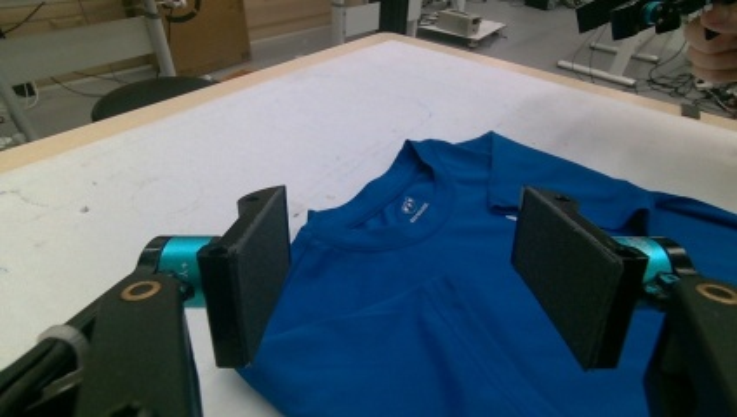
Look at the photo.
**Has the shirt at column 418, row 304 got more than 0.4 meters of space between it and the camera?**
No

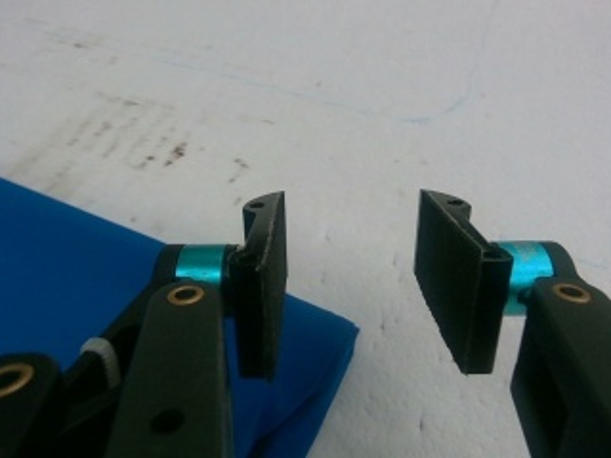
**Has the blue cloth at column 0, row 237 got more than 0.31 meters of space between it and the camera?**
No

